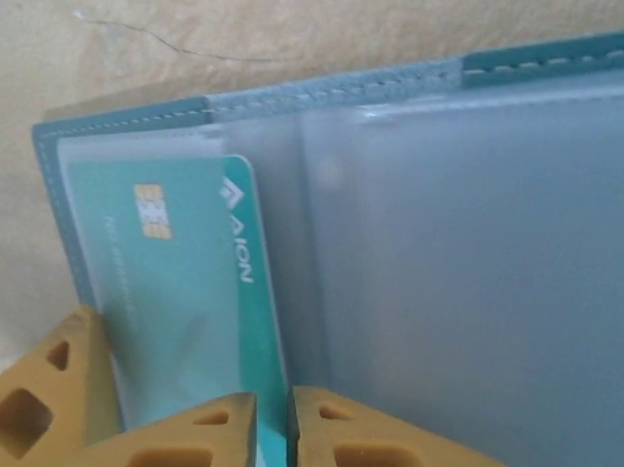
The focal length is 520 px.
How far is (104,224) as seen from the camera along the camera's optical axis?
4.32 inches

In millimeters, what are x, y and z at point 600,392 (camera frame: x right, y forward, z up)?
(40, 75, -22)

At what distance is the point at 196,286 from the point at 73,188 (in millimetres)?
40

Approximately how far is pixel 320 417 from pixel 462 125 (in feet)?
0.155

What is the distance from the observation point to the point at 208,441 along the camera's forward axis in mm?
71

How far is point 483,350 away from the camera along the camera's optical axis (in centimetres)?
8.2

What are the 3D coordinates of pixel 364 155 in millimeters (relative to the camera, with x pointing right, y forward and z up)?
(8, 80, 12)

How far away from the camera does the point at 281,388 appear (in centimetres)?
9.6

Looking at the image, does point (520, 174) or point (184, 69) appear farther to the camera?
point (184, 69)

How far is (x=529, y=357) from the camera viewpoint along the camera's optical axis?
78 mm

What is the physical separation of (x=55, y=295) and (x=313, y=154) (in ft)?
0.330

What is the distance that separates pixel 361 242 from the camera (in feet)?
0.281

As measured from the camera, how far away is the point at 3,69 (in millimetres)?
124

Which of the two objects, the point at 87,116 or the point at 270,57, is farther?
the point at 87,116

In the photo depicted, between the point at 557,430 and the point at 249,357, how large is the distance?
0.171 ft

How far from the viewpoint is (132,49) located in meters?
0.101

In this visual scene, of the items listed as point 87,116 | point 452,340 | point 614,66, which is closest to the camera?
point 614,66
